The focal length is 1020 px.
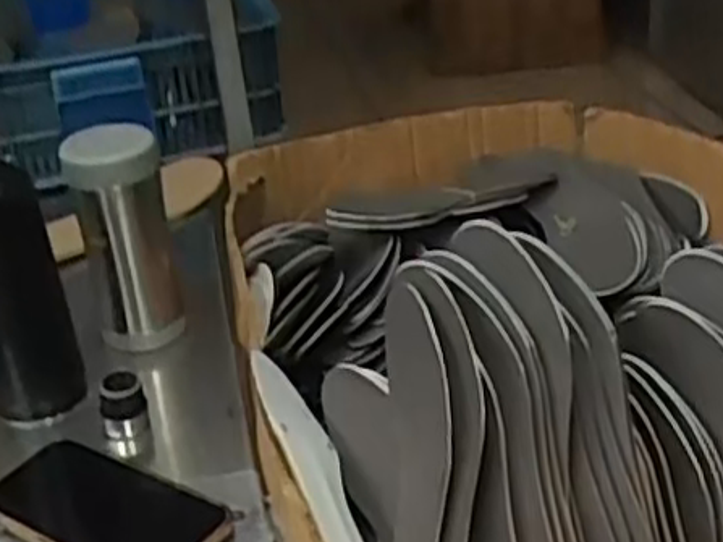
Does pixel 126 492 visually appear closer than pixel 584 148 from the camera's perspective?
Yes

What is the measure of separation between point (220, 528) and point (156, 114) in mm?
597

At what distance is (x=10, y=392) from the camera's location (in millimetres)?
736

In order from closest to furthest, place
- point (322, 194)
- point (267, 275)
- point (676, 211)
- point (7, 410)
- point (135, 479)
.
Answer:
1. point (135, 479)
2. point (7, 410)
3. point (267, 275)
4. point (676, 211)
5. point (322, 194)

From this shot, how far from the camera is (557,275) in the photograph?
0.625m

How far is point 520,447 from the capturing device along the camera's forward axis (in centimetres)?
59.3

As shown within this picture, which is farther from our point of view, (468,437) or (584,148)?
(584,148)

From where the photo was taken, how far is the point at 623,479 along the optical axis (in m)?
0.607

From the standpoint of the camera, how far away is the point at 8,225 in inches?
28.08

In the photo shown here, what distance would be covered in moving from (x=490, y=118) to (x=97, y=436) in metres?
0.552

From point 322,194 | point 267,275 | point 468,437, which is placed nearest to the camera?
point 468,437

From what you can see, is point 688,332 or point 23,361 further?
point 23,361

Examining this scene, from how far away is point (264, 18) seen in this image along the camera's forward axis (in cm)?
115.6

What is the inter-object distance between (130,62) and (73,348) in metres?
0.396

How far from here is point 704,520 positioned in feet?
2.066

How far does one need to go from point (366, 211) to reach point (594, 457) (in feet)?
1.203

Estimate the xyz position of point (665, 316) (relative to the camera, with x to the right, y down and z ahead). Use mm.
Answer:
(200, 30, 662)

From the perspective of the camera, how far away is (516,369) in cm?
61.9

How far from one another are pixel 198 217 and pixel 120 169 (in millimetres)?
286

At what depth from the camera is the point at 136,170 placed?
2.482ft

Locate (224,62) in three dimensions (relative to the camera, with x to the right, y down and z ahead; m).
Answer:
(-0.137, -0.209, 1.021)

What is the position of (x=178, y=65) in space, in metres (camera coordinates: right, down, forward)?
(-0.184, -0.207, 1.030)

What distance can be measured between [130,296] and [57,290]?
64 mm
